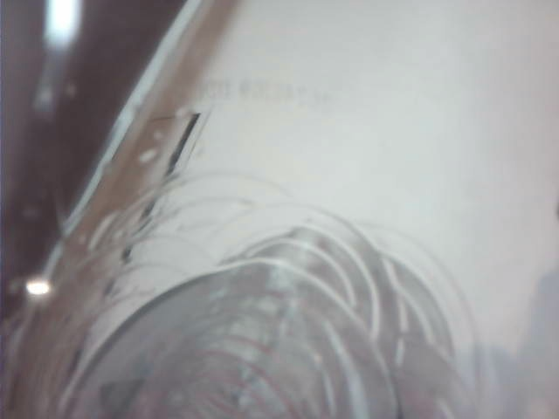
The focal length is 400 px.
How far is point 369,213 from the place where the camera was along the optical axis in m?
0.226

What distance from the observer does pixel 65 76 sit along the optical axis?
0.417 m

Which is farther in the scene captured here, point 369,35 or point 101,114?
point 101,114

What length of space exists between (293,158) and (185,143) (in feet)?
0.497

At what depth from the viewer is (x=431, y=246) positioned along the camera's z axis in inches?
7.65

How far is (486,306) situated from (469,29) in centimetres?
17.4

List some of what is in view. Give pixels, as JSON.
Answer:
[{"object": "bottle", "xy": [262, 332]}]

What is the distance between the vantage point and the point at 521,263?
0.552ft

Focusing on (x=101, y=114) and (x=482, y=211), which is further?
(x=101, y=114)

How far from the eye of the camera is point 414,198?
21.3cm

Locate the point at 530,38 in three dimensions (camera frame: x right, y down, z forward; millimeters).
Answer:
(133, -94, 217)

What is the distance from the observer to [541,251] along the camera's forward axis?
0.166 m

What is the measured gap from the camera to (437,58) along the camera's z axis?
0.821ft

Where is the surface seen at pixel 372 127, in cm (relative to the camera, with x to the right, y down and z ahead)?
(5.5, -5.3, 25.5)

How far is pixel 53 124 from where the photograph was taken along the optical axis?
0.416m

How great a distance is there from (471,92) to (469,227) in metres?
0.084

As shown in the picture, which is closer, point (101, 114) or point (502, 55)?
point (502, 55)

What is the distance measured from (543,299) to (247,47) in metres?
0.355
